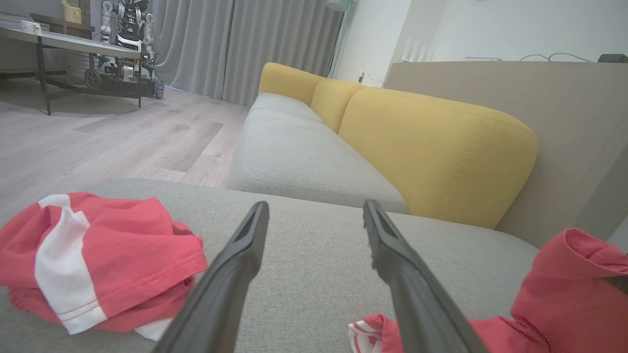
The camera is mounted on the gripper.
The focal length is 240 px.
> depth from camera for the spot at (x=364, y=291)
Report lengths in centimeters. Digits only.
29.5
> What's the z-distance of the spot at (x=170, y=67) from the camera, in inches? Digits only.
123.3
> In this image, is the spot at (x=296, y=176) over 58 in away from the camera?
No.
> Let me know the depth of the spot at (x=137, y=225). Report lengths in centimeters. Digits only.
23.0
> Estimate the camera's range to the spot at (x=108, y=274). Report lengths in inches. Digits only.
7.2
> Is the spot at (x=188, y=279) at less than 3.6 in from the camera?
No.
